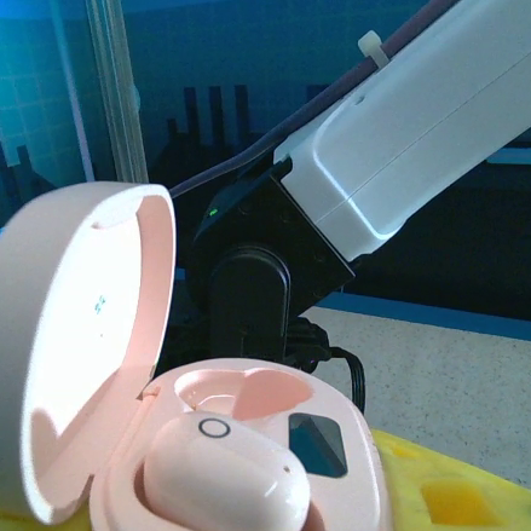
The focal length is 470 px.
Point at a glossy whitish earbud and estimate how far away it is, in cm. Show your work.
Pixel: (219, 479)
Opposite edges: (152, 443), (303, 524)
Size in pixels = √((303 − 152)² + (524 − 443)²) = 171 px
Actual size ≈ 2.4 cm
Depth = focal length × actual size / size in pixels = 470 × 2.4 / 171 = 6.6 cm
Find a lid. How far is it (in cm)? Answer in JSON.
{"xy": [82, 236], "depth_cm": 6.4}
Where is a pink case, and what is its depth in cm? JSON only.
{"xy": [58, 405], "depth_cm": 8.1}
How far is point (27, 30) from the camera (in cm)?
60.9
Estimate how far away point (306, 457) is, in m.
0.077
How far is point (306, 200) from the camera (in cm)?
18.6
